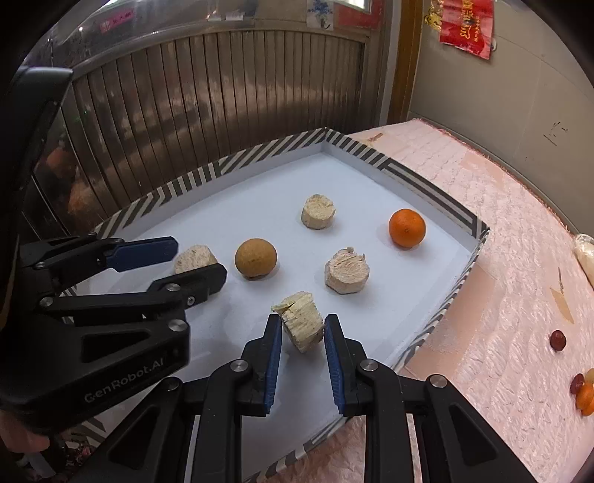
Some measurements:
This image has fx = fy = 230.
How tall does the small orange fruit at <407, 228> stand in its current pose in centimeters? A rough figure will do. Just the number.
3
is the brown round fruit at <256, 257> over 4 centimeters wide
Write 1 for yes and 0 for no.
0
